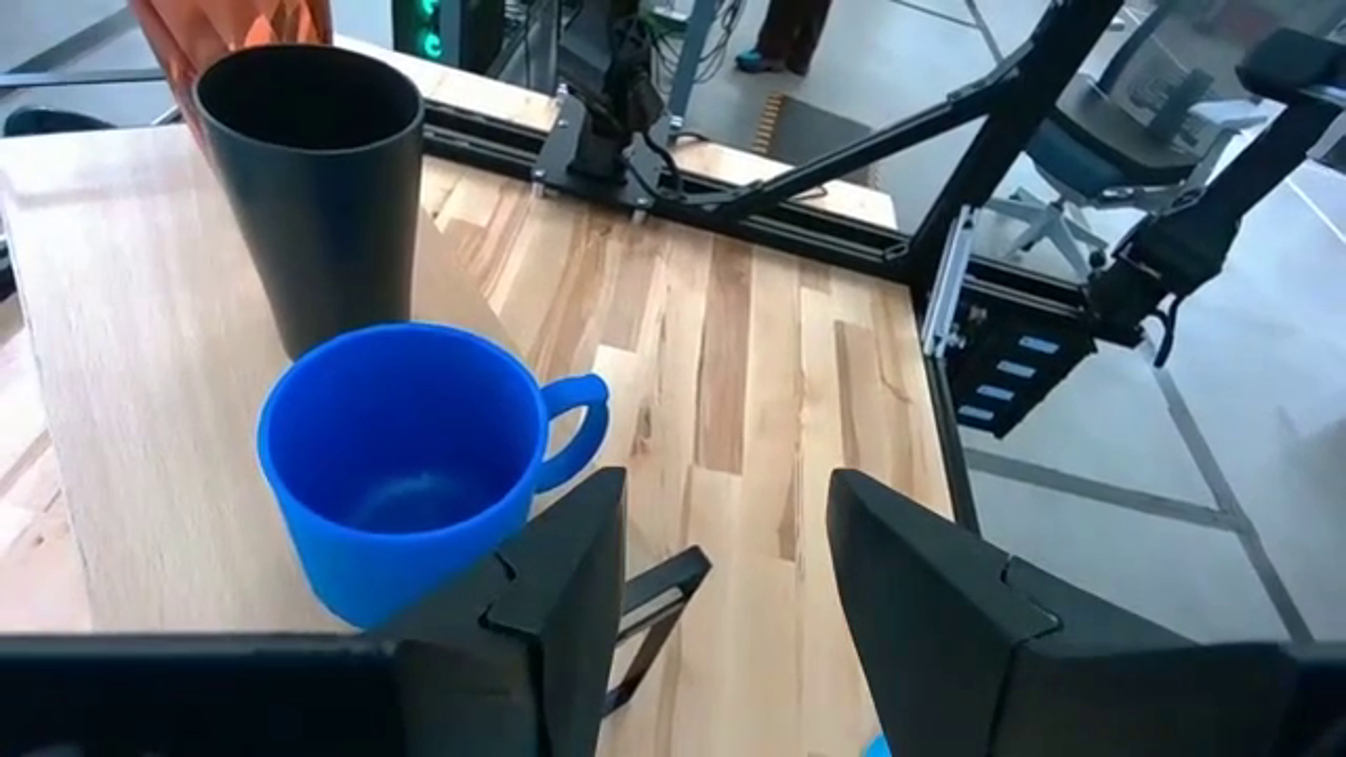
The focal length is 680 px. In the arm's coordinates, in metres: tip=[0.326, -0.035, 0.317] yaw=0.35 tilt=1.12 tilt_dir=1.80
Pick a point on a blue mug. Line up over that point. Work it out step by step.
Blue mug: at (400, 474)
Where the gripper would land: below the picture
Offset right in the picture ≈ -0.088 m
Offset up in the picture ≈ 0.103 m
Picture right, in the arm's axes = (cos(yaw), sin(yaw)) = (cos(0.35), sin(0.35)) = (0.939, 0.343)
Picture up, in the arm's axes = (-sin(yaw), cos(yaw)) = (-0.343, 0.939)
Move = offset right · picture right + offset up · picture up = -0.088 · (0.939, 0.343) + 0.103 · (-0.343, 0.939) = (-0.118, 0.067) m
New position = tip + move = (0.326, -0.035) + (-0.118, 0.067) = (0.208, 0.032) m
Distance to move = √((-0.118)² + 0.067²) = 0.136 m
Already lined up (within 0.02 m)? 0.136 ≥ 0.02, so no
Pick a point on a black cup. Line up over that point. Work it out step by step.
Black cup: at (316, 179)
Where the gripper would land: below the picture
Offset right in the picture ≈ -0.126 m
Offset up in the picture ≈ 0.154 m
Picture right, in the arm's axes = (cos(yaw), sin(yaw)) = (cos(0.35), sin(0.35)) = (0.939, 0.343)
Picture up, in the arm's axes = (-sin(yaw), cos(yaw)) = (-0.343, 0.939)
Move = offset right · picture right + offset up · picture up = -0.126 · (0.939, 0.343) + 0.154 · (-0.343, 0.939) = (-0.171, 0.101) m
New position = tip + move = (0.326, -0.035) + (-0.171, 0.101) = (0.155, 0.066) m
Distance to move = √((-0.171)² + 0.101²) = 0.199 m
Already lined up (within 0.02 m)? 0.199 ≥ 0.02, so no
